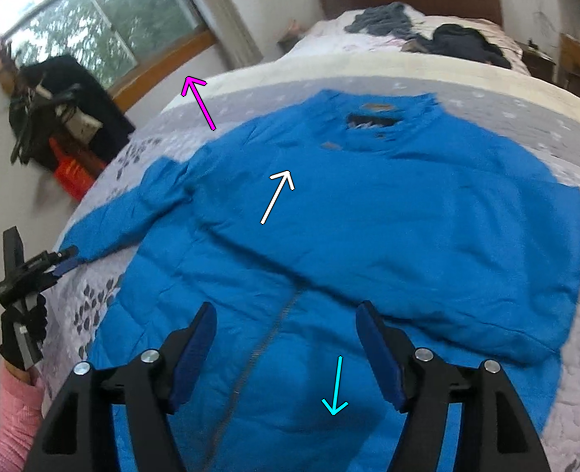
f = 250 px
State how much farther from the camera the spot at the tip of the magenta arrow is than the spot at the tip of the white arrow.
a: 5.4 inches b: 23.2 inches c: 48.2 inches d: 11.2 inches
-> c
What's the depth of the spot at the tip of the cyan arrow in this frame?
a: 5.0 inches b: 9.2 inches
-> a
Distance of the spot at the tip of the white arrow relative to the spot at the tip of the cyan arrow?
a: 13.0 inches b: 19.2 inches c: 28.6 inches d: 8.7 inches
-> d
